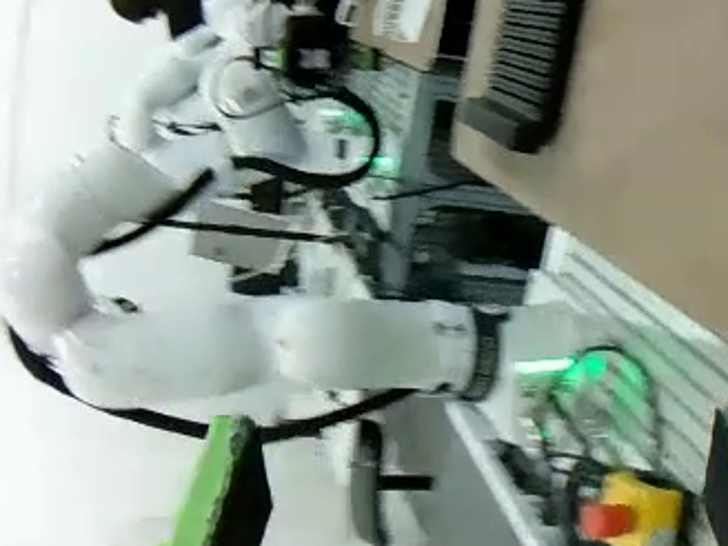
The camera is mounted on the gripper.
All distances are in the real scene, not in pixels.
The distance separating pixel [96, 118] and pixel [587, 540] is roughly 493cm.
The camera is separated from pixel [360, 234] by 226cm.
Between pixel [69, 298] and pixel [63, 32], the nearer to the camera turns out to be pixel [69, 298].
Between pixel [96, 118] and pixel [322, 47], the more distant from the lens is pixel [96, 118].
